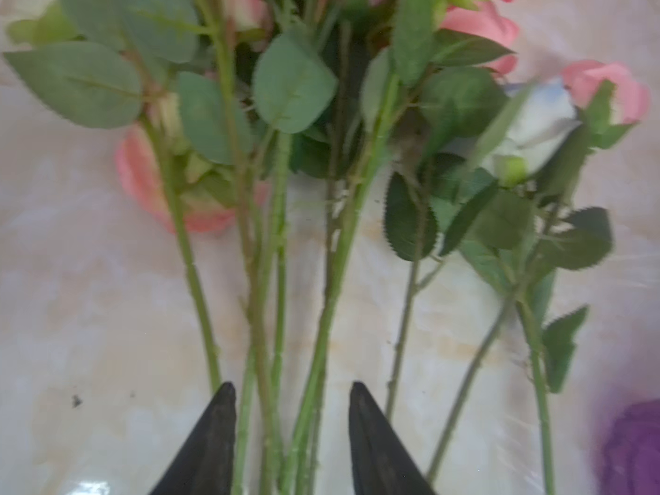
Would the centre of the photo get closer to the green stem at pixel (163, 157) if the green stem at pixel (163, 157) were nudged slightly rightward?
yes

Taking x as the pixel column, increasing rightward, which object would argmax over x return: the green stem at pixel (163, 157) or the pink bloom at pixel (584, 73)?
the pink bloom

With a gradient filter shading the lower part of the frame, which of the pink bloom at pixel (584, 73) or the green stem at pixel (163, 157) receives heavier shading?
the green stem

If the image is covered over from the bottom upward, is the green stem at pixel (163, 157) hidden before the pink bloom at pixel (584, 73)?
yes

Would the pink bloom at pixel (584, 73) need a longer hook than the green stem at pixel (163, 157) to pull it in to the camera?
yes

